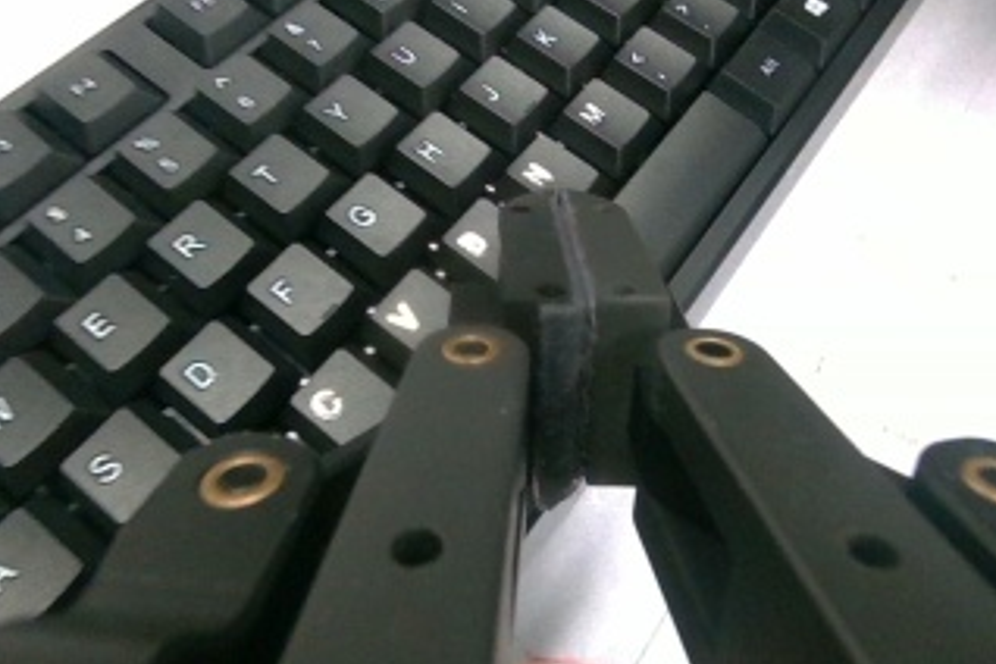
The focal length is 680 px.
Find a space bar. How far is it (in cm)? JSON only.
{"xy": [696, 173], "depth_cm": 13.4}
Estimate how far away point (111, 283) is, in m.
0.11
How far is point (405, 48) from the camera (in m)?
0.14
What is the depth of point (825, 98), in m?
0.15
